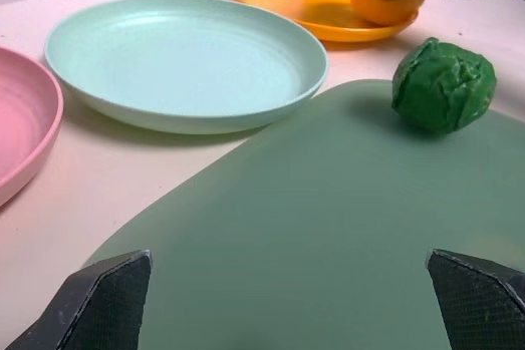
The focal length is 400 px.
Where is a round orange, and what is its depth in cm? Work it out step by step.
Position in the image: (384, 11)
Edges: (352, 4), (417, 10)
Apparent size = sqrt((417 - 352)^2 + (10 - 4)^2) = 65 px
Physical size ≈ 6.4 cm
Distance = focal length * physical size / apparent size = 400 * 6.4 / 65 = 39.4 cm
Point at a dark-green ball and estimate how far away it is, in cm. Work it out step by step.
Position in the image: (445, 82)
Edges: (396, 69), (488, 106)
Apparent size = sqrt((488 - 396)^2 + (106 - 69)^2) = 99 px
Physical size ≈ 6.0 cm
Distance = focal length * physical size / apparent size = 400 * 6.0 / 99 = 24.2 cm
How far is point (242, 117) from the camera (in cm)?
23.5
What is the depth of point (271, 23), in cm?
33.6
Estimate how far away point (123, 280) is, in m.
0.085
